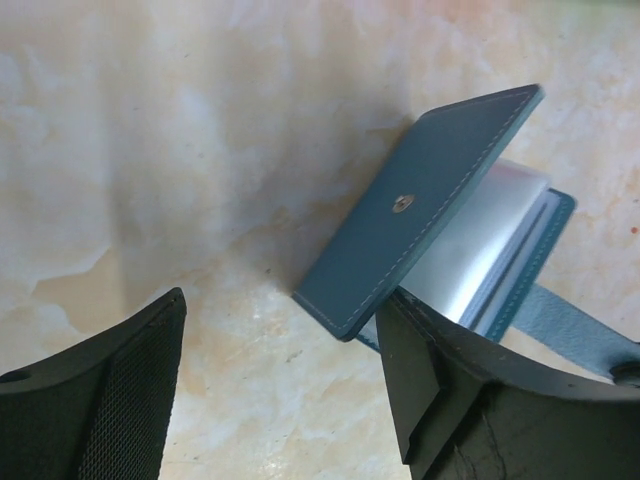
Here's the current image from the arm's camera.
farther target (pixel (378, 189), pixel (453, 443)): Pixel (378, 189).
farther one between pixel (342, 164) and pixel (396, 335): Pixel (342, 164).
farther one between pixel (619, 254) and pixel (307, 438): Pixel (619, 254).
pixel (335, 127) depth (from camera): 19.3 centimetres.
